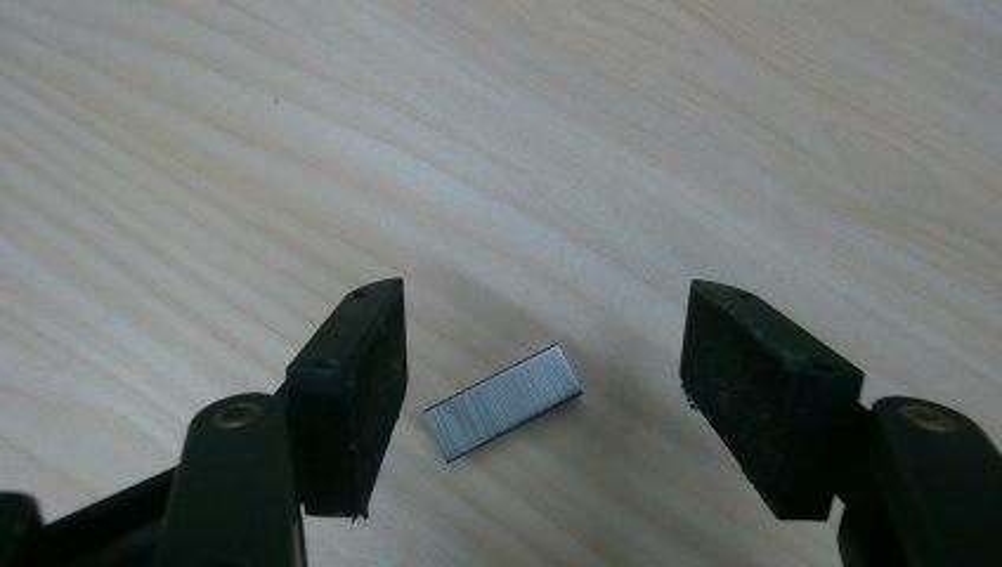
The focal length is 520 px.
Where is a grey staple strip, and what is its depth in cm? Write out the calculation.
Position in the image: (473, 416)
Edges: (436, 436), (568, 367)
Size in the image = √((568 − 436)² + (436 − 367)²) = 149 px
True size ≈ 3.3 cm
Depth = focal length × true size / size in the image = 520 × 3.3 / 149 = 11.5 cm
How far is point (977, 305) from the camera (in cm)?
12.5
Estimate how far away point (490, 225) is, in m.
0.13
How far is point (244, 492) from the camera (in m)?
0.05
